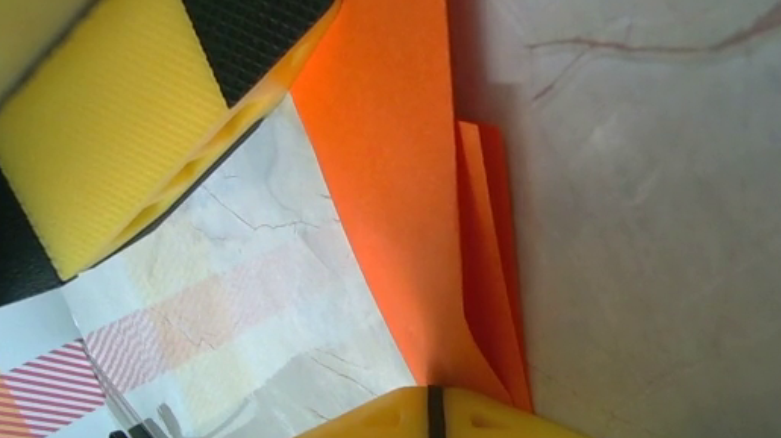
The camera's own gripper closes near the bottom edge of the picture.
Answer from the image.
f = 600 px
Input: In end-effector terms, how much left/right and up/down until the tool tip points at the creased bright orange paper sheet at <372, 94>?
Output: Left: 0.009 m, up: 0.050 m
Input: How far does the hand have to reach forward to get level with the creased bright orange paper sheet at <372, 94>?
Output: 0.006 m
